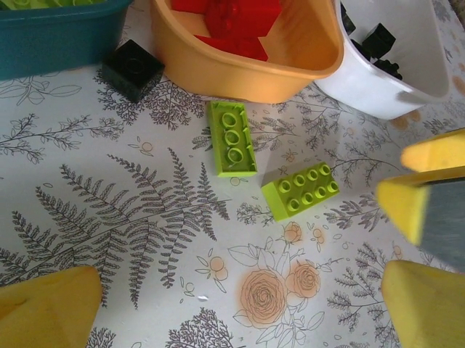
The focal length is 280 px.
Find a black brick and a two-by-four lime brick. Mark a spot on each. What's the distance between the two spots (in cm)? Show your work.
Black brick: pixel (131, 69), depth ≈ 20.0 cm
Two-by-four lime brick: pixel (299, 190), depth ≈ 23.1 cm
Difference in the image plane ≈ 15.4 cm
Depth difference = 23.1 − 20.0 = 3.1 cm
Distance = √(difference in the image plane² + depth difference²) = √(15.4² + 3.1²) = 15.7 cm
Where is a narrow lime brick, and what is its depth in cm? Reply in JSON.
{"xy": [231, 138], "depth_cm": 23.4}
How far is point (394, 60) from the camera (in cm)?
38.5
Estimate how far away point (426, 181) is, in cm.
14.3
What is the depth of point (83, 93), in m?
0.203
